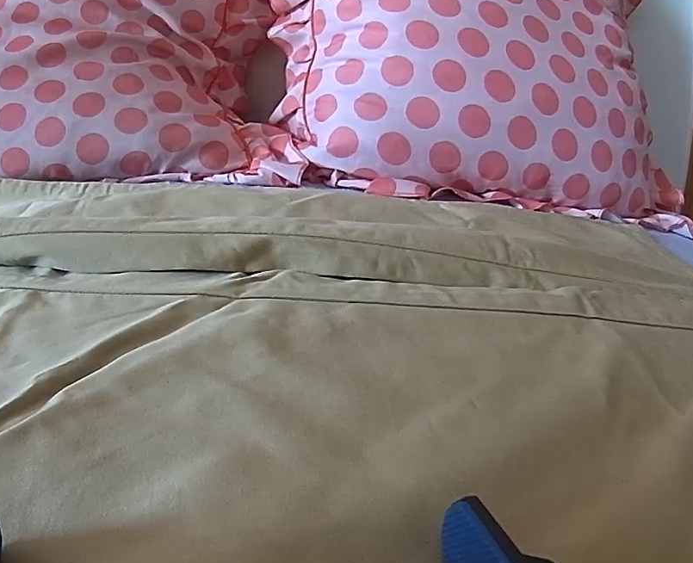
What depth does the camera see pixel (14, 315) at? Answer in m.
0.185 m
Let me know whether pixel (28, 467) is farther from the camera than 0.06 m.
yes
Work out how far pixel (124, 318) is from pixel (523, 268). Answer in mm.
197 mm
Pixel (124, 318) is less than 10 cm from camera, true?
no
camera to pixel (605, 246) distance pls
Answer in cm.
35.2 cm
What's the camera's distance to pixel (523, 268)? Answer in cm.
26.9 cm
